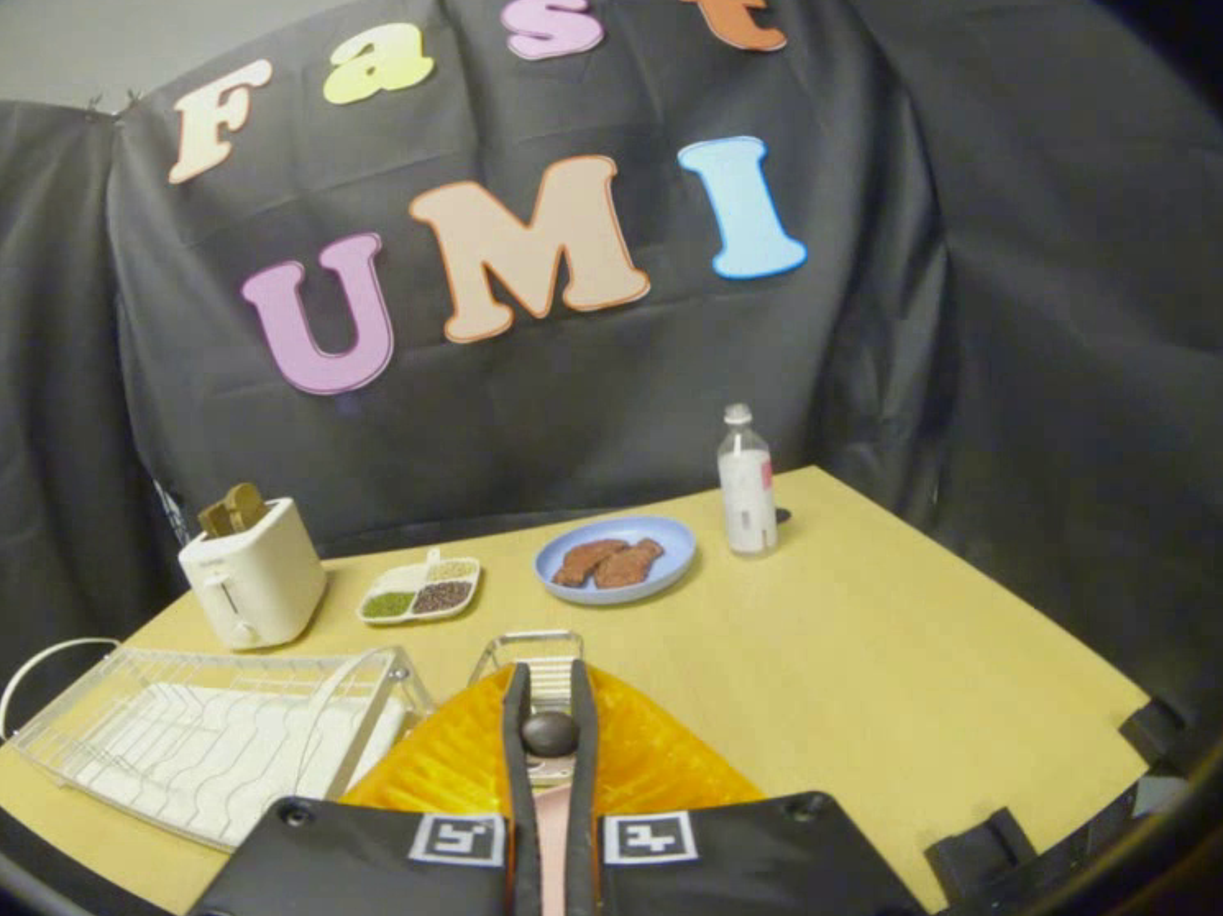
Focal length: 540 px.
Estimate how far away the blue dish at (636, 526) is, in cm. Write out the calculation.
Real size ≈ 19.7 cm
Edge pixels: (536, 572), (695, 549)
Size in the image = √((695 - 536)² + (572 - 549)²) = 161 px
Depth = focal length · real size / size in the image = 540 · 19.7 / 161 = 66.1 cm
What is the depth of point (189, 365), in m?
0.897
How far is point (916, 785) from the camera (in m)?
0.232
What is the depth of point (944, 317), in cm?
74.5
